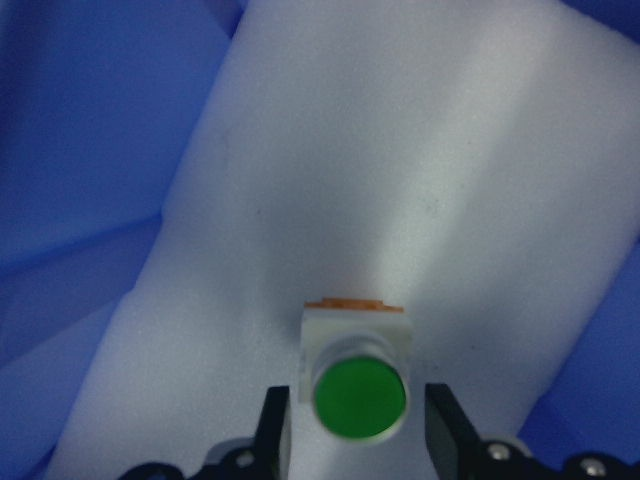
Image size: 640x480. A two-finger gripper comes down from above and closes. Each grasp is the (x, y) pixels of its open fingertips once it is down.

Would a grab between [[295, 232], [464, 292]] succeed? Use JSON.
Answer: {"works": false, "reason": "misses"}

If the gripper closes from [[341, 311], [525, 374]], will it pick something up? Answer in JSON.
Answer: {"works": false, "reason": "slips"}

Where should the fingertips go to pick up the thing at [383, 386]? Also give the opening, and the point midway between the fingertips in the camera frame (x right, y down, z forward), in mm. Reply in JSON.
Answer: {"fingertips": [[273, 350], [433, 368]], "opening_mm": 67, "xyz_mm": [12, 50, 193]}

